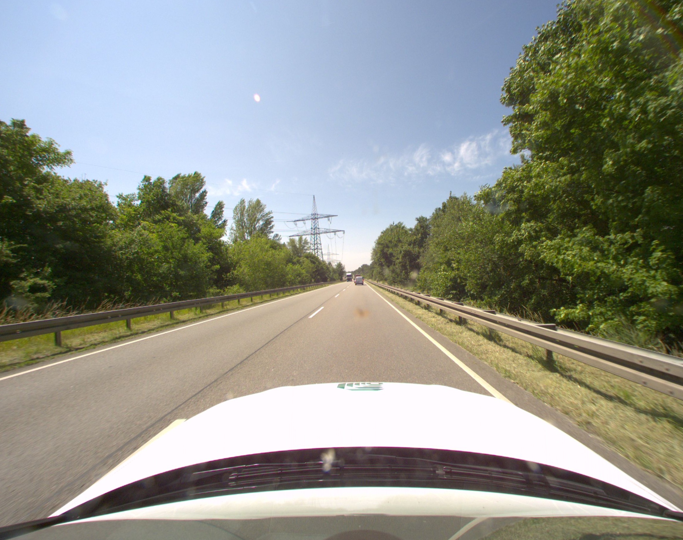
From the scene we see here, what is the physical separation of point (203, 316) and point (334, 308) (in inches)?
231

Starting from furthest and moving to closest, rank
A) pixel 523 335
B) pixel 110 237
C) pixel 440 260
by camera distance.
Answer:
pixel 440 260
pixel 110 237
pixel 523 335

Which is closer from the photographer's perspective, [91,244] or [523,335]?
[523,335]

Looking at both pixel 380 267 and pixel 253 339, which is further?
pixel 380 267

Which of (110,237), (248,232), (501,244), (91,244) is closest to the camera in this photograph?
(501,244)

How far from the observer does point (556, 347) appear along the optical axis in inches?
144

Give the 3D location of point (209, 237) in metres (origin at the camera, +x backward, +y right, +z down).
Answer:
(-31.12, -14.04, -3.42)

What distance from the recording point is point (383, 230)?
67964mm

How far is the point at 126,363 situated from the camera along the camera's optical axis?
18.0 ft

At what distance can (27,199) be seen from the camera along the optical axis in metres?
12.2

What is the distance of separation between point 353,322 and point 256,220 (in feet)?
175

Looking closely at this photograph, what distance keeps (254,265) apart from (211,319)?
1883cm

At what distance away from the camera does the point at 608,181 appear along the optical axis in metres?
6.86

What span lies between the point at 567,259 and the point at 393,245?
1798 inches

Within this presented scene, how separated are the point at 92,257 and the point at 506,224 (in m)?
19.3

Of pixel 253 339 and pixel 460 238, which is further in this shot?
pixel 460 238

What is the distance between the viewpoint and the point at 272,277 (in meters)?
34.8

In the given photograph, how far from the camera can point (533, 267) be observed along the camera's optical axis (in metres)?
11.9

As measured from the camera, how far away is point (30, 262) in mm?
11292

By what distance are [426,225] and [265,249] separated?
2040cm

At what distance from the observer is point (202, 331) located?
28.2ft

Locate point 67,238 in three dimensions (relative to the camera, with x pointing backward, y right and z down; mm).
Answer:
(-13546, -12398, -1406)

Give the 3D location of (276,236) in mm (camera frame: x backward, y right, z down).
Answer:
(-62455, -14011, -7211)
